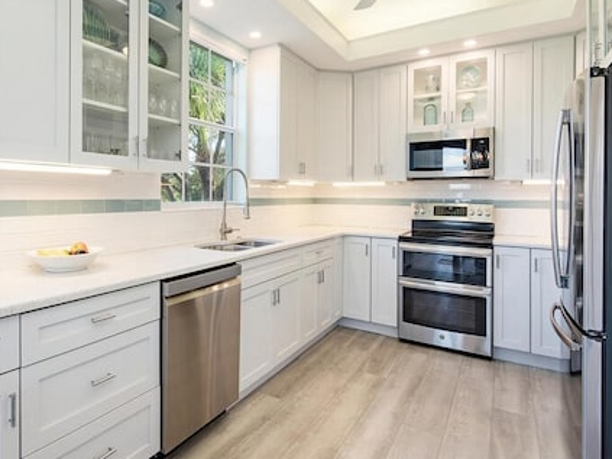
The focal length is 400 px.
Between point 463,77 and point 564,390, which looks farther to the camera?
point 463,77

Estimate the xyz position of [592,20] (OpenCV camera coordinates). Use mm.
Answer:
(1707, -1279, 2558)

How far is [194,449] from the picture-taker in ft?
6.83

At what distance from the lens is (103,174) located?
214 cm

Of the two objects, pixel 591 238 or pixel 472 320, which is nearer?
pixel 591 238

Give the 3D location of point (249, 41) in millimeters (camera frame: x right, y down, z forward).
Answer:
(-488, -1603, 3191)

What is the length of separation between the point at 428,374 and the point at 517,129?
216cm

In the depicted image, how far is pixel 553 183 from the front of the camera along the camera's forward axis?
2.21 meters

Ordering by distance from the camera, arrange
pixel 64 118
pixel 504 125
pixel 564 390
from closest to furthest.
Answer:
pixel 64 118, pixel 564 390, pixel 504 125

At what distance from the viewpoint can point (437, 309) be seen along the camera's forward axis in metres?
3.61

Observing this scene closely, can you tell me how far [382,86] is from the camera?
4033 mm

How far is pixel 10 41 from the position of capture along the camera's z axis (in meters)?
1.38

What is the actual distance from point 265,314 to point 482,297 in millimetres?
1824

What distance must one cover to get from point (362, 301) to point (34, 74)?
10.7ft

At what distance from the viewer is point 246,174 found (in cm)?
342

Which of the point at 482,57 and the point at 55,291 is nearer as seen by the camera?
the point at 55,291

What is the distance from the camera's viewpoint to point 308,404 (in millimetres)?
2622

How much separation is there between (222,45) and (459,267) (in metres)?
2.67

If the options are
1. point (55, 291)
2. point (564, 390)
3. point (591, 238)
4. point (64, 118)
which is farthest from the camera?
point (564, 390)

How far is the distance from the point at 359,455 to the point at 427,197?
2.65 metres

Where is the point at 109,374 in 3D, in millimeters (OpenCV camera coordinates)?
(-811, 586, 1584)

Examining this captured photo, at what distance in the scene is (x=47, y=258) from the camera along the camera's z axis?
160cm

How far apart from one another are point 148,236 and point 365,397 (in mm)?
1756
